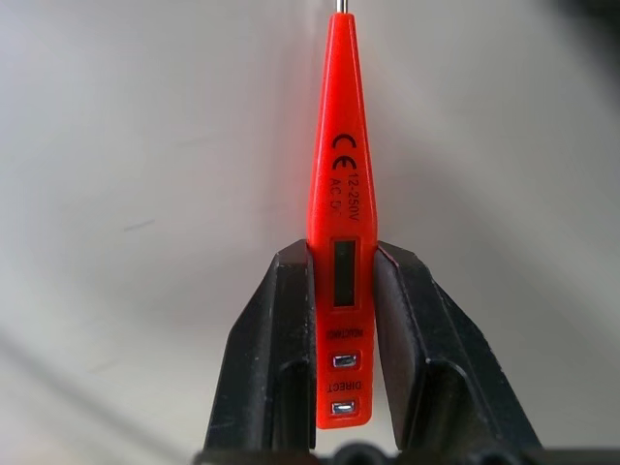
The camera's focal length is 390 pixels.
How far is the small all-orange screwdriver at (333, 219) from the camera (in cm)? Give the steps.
Actual size ≈ 1.6 cm
Opposite edges: (307, 219), (376, 219)
Size in pixels = 376 − 307 = 69 px
Depth = focal length × actual size / size in pixels = 390 × 1.6 / 69 = 9.0 cm
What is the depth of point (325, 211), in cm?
8.7
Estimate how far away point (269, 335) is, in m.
0.066
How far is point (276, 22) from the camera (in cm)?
9.1
